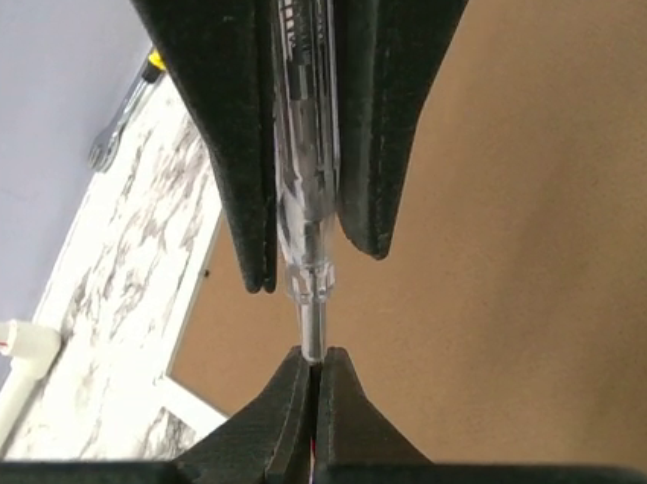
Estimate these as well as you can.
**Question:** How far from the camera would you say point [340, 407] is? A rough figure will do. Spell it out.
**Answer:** Ten centimetres.

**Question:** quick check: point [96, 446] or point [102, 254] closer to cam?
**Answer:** Point [96, 446].

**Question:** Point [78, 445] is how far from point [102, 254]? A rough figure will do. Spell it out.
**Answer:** Seventeen centimetres.

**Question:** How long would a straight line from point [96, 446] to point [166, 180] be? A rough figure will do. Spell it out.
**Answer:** Twenty-three centimetres.

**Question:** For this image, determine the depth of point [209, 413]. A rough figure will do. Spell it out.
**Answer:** Thirty-four centimetres.

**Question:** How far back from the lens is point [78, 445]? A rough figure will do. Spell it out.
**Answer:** Fifty centimetres.

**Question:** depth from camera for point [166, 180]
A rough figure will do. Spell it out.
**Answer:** Fifty-two centimetres.

